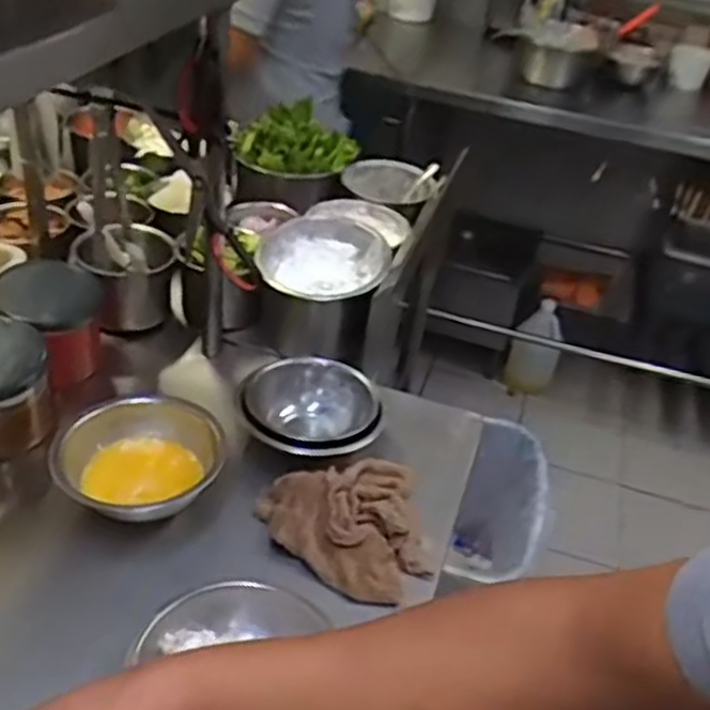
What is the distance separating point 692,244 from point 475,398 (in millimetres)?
819

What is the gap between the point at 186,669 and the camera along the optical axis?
43.7cm

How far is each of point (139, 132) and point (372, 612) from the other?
922 mm

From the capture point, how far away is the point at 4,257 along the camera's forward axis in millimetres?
1073

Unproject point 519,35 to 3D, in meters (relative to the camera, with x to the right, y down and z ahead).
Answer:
(0.524, -1.019, 2.602)

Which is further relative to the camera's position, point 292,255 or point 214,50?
point 292,255

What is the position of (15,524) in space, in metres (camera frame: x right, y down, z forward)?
(-0.368, 0.184, 0.849)

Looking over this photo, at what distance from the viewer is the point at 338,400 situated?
3.179 ft

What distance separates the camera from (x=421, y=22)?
2683 millimetres

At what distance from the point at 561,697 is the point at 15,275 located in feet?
2.768

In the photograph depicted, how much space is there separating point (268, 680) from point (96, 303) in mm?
739

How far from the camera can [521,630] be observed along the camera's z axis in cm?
40.3

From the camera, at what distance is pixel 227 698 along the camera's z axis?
43.4cm

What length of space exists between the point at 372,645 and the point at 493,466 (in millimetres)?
1247

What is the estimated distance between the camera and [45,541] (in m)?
0.819

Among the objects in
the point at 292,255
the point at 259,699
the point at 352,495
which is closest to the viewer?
the point at 259,699

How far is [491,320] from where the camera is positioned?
2.392 m

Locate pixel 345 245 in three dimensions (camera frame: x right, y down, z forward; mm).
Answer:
(-13, -153, 1124)

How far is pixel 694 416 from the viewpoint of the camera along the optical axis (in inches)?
91.30

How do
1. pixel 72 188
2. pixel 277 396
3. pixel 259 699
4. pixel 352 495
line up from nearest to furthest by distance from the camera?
pixel 259 699, pixel 352 495, pixel 277 396, pixel 72 188

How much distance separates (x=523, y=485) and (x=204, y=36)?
3.184ft

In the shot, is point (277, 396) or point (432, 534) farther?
point (277, 396)

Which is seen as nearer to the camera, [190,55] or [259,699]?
[259,699]
